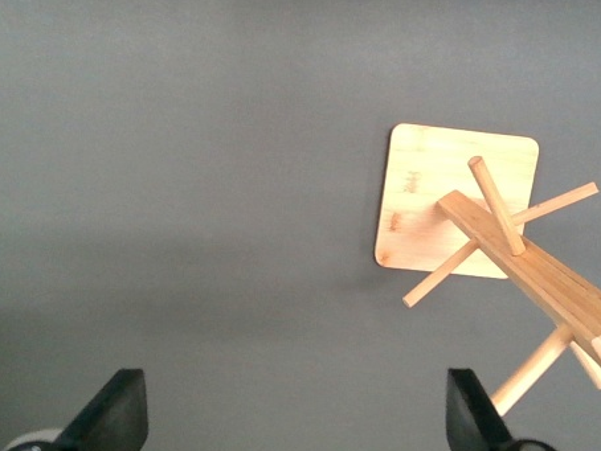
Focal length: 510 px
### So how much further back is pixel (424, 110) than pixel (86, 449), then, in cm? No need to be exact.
Pixel (424, 110) is 42 centimeters farther back.

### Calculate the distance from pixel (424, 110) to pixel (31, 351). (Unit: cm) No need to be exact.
Just about 54 centimeters.

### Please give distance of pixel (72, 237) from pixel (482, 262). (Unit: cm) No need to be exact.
Around 47 centimeters, point to point.

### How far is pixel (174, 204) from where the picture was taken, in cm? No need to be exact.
58 centimeters or so.

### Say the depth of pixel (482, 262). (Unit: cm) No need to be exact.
58 centimeters.

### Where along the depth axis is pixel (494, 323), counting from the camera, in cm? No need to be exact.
Pixel (494, 323) sits about 60 centimeters away.

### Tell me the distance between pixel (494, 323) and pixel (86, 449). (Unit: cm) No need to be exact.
That's roughly 56 centimeters.

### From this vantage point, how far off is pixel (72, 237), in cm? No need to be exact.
Maybe 59 centimeters.

